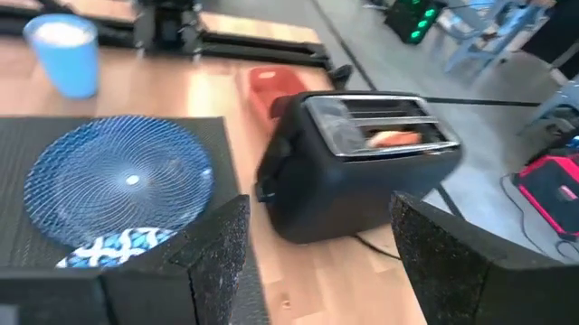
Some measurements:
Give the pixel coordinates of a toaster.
(362, 171)
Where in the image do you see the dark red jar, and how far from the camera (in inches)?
Not in view
